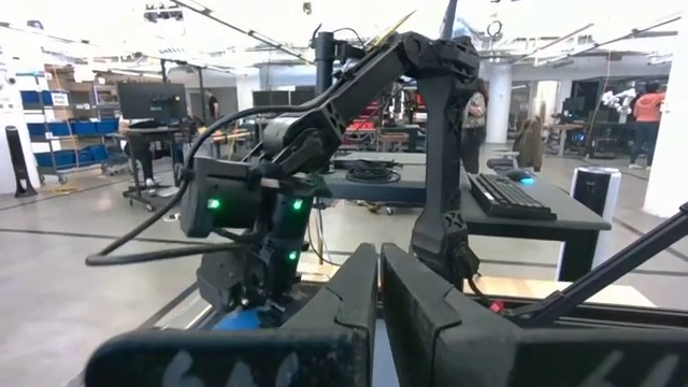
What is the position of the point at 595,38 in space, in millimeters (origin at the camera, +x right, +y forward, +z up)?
(3383, 4695, 2164)

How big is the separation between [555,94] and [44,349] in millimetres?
6162

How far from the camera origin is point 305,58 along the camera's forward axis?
528.9cm

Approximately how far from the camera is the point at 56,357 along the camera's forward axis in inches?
67.01

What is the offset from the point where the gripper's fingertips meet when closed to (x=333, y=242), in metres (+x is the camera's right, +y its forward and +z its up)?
(-0.126, 2.925, -0.379)

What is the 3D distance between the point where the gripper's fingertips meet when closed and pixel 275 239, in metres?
0.274

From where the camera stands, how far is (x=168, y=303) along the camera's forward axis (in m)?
2.148

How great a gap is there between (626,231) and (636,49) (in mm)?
3243

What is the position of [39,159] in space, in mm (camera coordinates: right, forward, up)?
(-4311, 4818, 518)

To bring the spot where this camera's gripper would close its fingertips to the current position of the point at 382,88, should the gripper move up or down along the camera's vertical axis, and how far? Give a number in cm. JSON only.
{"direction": "up", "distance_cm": 14.5}

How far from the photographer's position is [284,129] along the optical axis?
36.1 centimetres

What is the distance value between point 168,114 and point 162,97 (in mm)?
185

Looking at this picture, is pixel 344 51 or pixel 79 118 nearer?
pixel 344 51

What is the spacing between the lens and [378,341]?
0.506 m

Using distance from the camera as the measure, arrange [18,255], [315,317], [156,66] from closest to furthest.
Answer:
1. [315,317]
2. [18,255]
3. [156,66]

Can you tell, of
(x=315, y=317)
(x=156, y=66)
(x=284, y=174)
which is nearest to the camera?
(x=315, y=317)

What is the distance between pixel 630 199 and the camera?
13.023 feet

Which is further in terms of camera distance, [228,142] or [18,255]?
[228,142]

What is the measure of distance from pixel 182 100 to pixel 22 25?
9.980 feet

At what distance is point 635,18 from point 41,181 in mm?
8406

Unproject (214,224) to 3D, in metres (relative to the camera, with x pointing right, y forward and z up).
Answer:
(-0.131, 0.344, -0.027)

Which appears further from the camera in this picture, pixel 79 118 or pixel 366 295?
pixel 79 118

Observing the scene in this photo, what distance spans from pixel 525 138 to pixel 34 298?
16.571ft

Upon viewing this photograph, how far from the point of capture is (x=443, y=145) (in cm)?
48.7

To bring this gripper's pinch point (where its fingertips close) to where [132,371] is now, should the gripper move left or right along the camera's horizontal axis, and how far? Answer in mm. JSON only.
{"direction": "left", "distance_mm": 32}

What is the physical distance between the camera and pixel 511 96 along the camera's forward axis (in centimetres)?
491.1

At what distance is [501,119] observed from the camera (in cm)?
484.9
